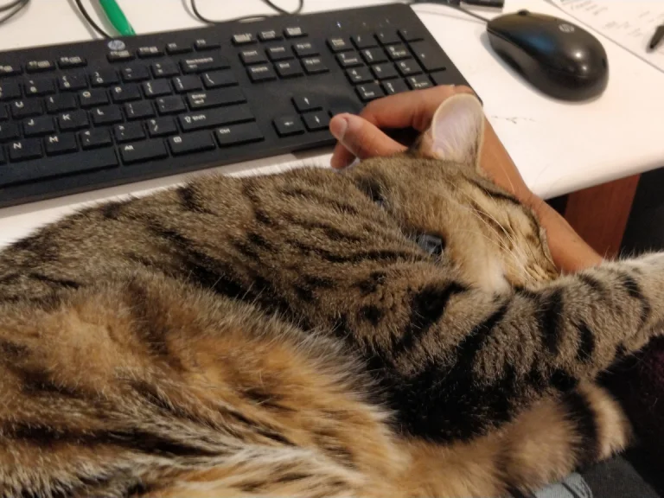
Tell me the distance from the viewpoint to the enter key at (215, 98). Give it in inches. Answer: Maybe 18.2 inches.
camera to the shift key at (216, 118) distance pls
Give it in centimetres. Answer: The camera is 45.5 centimetres from the shift key at (216, 118).
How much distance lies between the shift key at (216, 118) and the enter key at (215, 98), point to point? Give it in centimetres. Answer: Around 1.6 centimetres, point to point.
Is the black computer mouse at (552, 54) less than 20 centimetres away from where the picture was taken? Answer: Nope
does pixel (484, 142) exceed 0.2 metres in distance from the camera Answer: Yep
